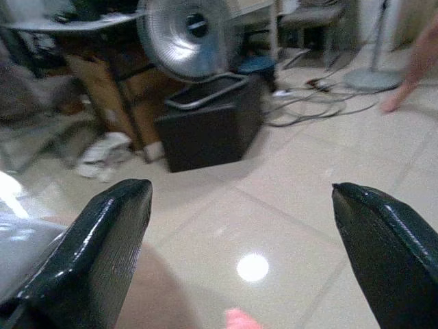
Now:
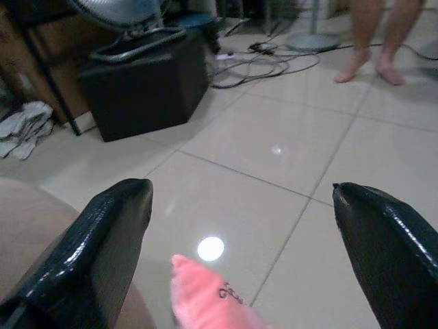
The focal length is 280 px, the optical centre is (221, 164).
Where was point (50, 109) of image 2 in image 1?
[129, 140]
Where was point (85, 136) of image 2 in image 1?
[154, 165]
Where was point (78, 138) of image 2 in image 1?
[148, 166]
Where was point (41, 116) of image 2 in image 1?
[122, 145]
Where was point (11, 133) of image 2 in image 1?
[98, 159]
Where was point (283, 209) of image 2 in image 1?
[325, 257]
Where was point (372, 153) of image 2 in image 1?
[422, 209]
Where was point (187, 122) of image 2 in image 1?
[242, 159]
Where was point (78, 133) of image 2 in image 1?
[148, 162]
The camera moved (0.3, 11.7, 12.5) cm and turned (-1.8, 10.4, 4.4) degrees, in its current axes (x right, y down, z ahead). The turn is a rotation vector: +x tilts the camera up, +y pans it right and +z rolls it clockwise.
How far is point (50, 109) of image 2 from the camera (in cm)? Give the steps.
Match in image 1: (129, 140)
Lens distortion: small
Corrected for the turn = (129, 140) rotated by (1.8, -10.4, -4.4) degrees = (66, 139)
Disparity in y = 139 - 109 = 30 px
Pixels from centre = 139 - 164 = -25 px
Depth = (focal length * move down - pixels from centre * move ahead) / disparity = (280 * 11.7 - (-25) * 12.5) / 30 = (3276 - (-312.5)) / 30 = 3588.5 / 30 = 119.6 cm
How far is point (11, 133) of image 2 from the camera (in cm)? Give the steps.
Match in image 1: (98, 159)
Lens distortion: small
Corrected for the turn = (98, 159) rotated by (1.8, -10.4, -4.4) degrees = (31, 162)
Disparity in y = 162 - 133 = 29 px
Pixels from centre = 162 - 164 = -2 px
Depth = (focal length * move down - pixels from centre * move ahead) / disparity = (280 * 11.7 - (-2) * 12.5) / 29 = (3276 - (-25)) / 29 = 3301 / 29 = 113.8 cm
